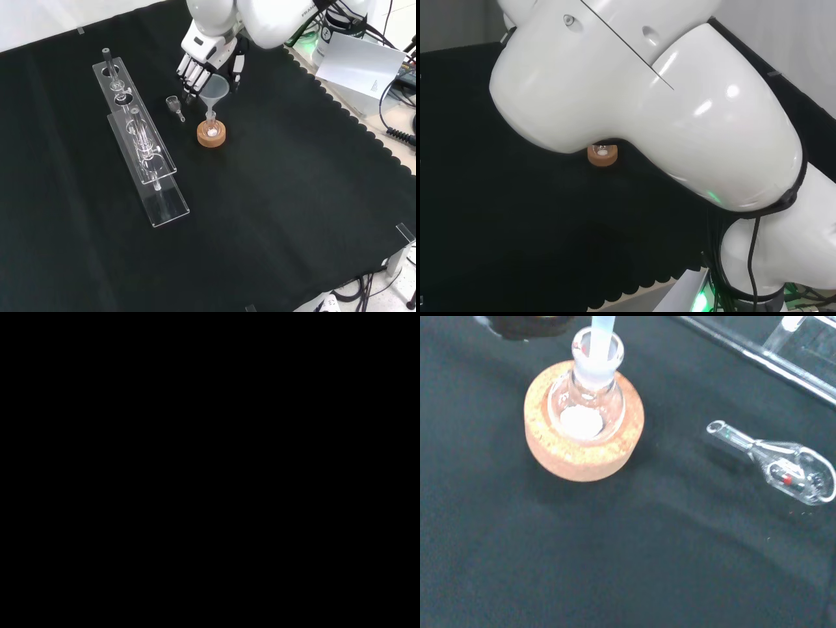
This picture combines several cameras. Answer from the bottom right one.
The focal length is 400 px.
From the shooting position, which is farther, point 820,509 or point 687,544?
point 820,509

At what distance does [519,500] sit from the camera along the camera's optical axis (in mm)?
257

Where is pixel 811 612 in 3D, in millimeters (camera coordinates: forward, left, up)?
(274, -124, -96)

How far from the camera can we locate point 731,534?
0.927 ft

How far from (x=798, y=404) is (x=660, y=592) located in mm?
204

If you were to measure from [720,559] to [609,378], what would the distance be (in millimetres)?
144

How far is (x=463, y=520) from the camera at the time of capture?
0.801ft

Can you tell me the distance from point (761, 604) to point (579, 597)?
4.80 inches

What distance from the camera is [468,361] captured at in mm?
286

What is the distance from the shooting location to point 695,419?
313 millimetres

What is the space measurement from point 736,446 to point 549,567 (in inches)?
6.49

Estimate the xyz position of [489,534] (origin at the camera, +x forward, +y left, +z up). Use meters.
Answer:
(0.245, 0.086, -0.038)

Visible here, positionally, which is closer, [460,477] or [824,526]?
[460,477]

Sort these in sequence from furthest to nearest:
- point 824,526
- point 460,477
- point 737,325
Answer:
point 737,325 → point 824,526 → point 460,477

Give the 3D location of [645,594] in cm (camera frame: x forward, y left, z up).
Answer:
(25.3, -1.0, -7.7)

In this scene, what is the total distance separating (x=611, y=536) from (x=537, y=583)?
0.055 metres

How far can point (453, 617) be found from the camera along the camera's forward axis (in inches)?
8.81

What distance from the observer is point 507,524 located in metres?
0.249

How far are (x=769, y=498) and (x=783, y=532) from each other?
0.089 ft

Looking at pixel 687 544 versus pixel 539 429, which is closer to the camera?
pixel 539 429

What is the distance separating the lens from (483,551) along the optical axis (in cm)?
24.0

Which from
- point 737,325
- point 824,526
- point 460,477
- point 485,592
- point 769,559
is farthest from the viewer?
point 737,325

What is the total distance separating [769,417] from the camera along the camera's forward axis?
33.2cm
